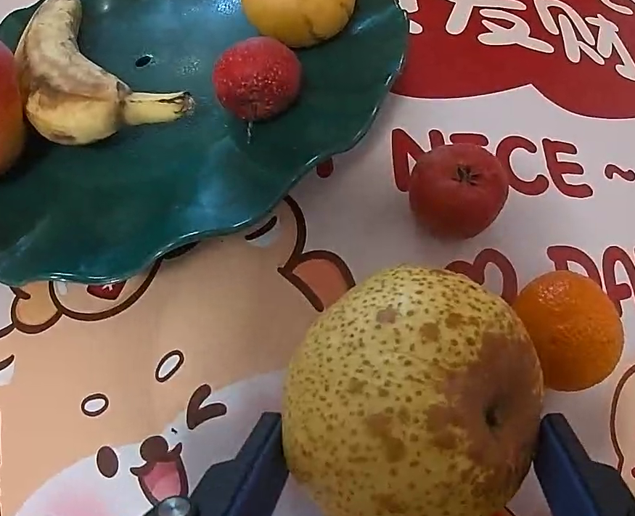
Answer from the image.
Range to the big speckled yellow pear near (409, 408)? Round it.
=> 3 in.
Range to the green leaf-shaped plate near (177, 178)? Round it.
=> 6 in.
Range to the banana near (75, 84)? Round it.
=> 6 in.
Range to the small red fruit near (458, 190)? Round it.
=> 6 in.
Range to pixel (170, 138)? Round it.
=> 7 in.
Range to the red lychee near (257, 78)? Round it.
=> 6 in.
